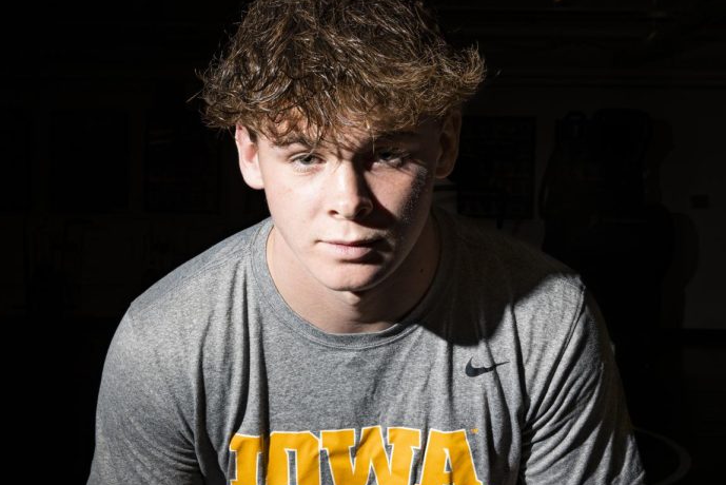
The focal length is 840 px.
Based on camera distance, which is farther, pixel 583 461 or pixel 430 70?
pixel 583 461

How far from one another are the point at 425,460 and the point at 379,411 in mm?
78

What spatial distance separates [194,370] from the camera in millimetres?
967

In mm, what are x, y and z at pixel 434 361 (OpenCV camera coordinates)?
(85, 141, 995)

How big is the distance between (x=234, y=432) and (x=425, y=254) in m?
0.31

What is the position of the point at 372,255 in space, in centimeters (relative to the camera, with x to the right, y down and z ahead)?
(1, 1, 86)

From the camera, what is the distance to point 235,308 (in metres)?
0.99

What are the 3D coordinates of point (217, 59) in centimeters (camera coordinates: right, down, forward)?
(-22, -28, 128)

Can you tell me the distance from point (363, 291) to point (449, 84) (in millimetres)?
240

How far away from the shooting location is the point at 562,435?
1.01 meters

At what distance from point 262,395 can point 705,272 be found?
6430mm

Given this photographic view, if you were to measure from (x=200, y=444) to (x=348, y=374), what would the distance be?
20 centimetres

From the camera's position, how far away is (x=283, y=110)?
0.84 metres

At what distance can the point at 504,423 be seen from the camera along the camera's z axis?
3.28 ft

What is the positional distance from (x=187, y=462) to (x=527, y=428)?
42 centimetres

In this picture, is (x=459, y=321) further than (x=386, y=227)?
Yes

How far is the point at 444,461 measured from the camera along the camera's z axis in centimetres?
99

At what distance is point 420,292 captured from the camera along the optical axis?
1002mm

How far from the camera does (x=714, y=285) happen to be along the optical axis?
6.75 meters

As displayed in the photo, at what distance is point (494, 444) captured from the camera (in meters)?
1.00

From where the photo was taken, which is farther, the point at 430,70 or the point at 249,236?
the point at 249,236
